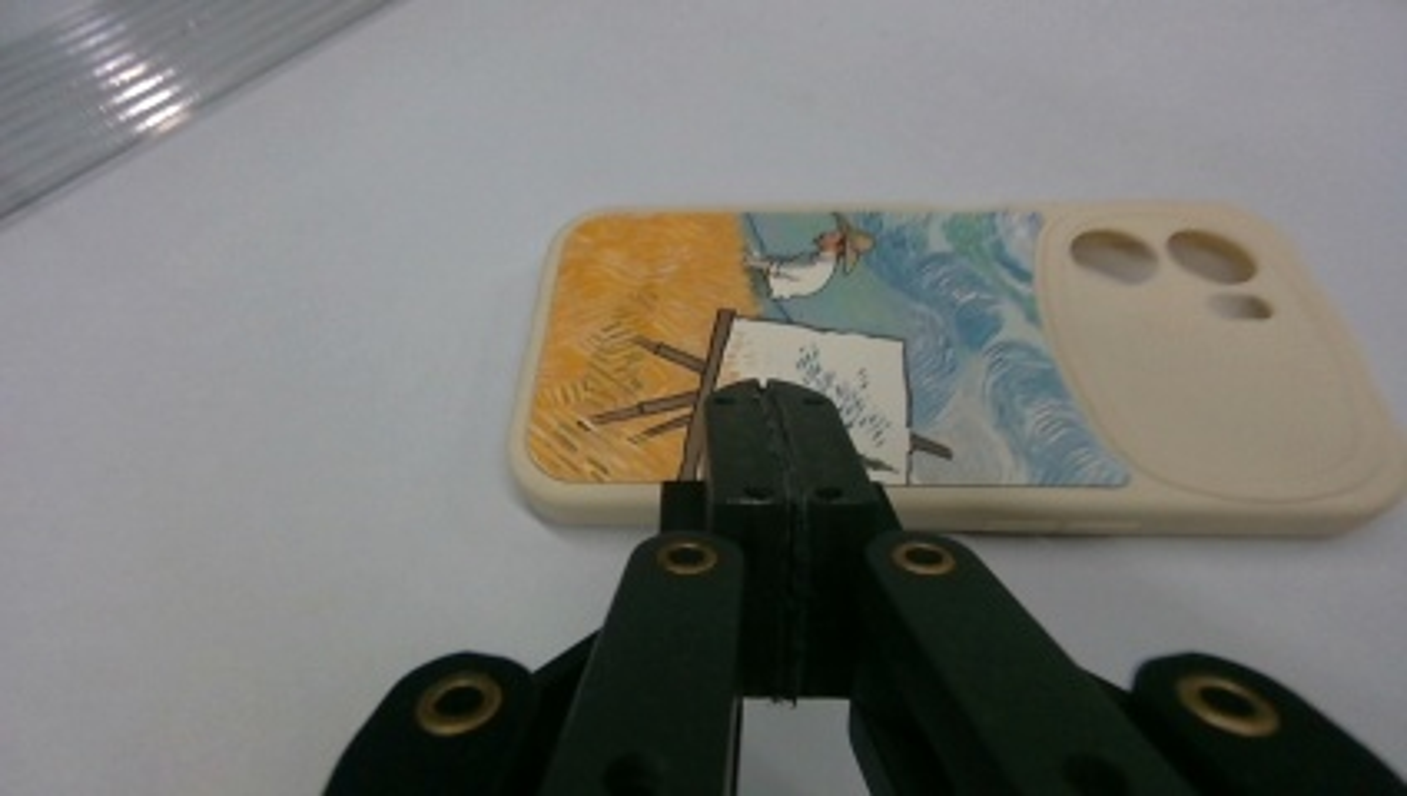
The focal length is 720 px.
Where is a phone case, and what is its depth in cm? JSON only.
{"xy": [1086, 369], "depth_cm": 14.1}
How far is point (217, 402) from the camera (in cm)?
16.3
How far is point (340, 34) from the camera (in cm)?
25.0
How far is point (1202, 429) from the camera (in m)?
0.133
